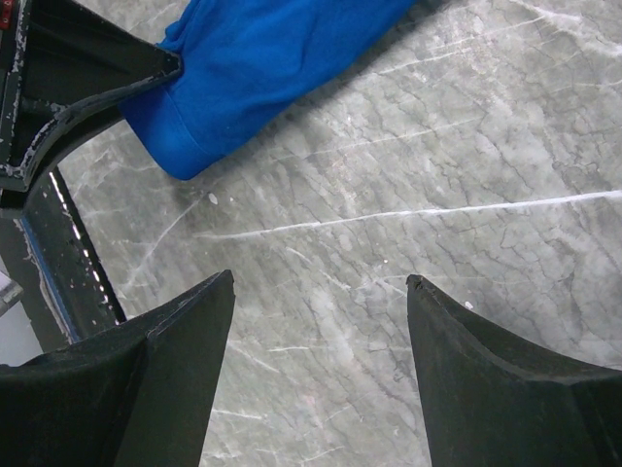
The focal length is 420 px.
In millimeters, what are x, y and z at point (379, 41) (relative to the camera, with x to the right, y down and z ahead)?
(35, -98, 214)

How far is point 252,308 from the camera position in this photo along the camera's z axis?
0.280 metres

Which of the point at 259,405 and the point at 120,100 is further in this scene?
the point at 259,405

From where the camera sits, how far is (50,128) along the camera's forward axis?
0.663 ft

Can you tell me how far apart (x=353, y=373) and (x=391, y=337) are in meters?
0.035

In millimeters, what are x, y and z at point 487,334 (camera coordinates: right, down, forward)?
(38, 22, 89)

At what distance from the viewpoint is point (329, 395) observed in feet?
0.851

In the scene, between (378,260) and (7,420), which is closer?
(7,420)

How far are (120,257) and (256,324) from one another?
0.436 feet

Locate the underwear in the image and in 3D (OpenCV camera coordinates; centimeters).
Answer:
[254, 68], at (-3.0, -8.8, 22.6)

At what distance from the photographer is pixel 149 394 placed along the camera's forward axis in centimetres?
8.6

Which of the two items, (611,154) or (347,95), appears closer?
(611,154)

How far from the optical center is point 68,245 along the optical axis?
0.368 metres

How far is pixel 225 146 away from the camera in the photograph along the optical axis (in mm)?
243

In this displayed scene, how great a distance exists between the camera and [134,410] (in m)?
0.080

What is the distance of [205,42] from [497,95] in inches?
6.13

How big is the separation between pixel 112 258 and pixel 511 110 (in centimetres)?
30.3

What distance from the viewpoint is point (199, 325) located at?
0.380 ft
